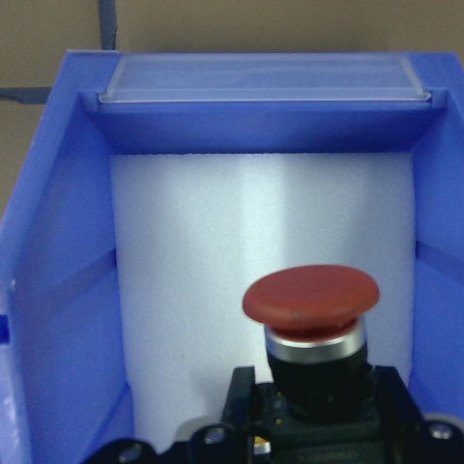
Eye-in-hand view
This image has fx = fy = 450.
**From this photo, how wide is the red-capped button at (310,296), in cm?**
4 cm

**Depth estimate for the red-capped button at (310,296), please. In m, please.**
0.14 m

